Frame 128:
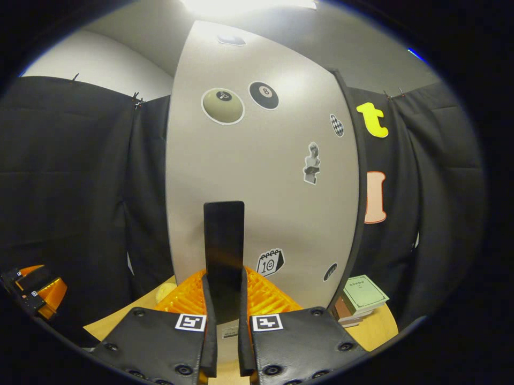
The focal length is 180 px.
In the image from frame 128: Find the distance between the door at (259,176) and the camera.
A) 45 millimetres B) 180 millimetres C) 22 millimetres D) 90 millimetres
B)

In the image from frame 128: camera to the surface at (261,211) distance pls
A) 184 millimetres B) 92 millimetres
A)

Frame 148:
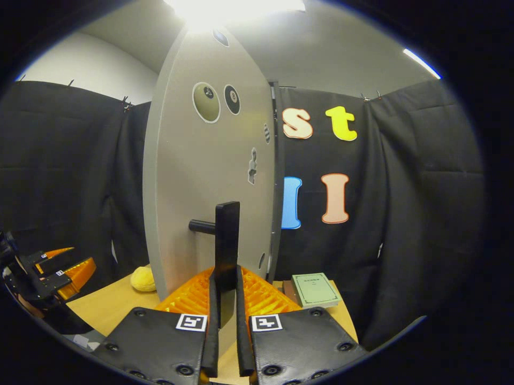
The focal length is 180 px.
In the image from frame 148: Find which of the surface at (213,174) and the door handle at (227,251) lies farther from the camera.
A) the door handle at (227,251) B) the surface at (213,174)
B)

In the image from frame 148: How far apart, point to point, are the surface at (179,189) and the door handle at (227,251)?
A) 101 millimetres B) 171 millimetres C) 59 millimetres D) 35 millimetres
C)

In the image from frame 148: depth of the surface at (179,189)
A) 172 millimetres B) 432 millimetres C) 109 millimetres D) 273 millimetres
C)

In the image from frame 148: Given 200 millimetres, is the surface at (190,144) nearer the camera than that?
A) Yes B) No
A)

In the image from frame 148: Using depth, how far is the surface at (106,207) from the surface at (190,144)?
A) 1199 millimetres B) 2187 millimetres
A)

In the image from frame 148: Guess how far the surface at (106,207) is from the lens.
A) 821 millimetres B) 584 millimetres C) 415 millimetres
A)

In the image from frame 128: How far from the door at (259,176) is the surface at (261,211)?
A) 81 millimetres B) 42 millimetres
B)

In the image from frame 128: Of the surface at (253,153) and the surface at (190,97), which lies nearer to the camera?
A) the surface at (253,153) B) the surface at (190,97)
B)

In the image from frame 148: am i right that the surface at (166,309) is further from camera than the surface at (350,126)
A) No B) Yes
A)

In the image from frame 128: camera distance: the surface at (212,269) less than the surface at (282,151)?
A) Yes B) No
A)

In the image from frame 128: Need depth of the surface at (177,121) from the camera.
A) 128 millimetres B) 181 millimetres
A)

